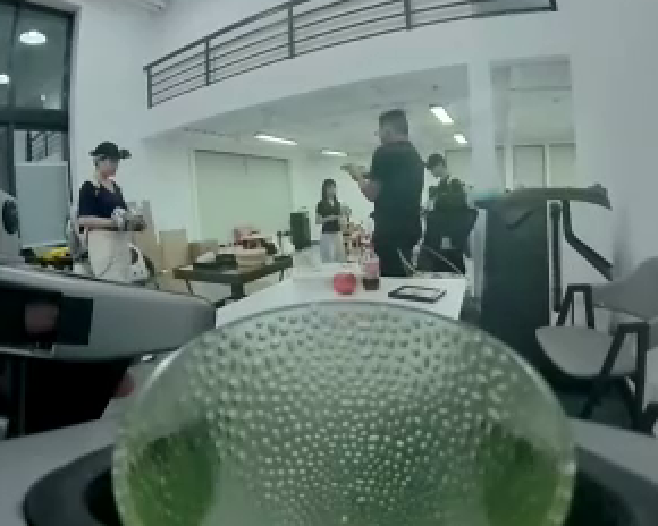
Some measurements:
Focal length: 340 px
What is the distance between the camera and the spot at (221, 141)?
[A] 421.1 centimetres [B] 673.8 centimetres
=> B
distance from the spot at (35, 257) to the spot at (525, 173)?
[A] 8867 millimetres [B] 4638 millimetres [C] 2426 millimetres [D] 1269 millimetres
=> A
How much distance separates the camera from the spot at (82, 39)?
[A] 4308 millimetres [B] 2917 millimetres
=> A
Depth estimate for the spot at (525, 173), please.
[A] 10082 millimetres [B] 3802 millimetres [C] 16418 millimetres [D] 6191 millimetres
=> D
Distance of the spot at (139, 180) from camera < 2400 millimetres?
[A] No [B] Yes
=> A
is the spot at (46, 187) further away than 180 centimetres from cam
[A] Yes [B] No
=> A
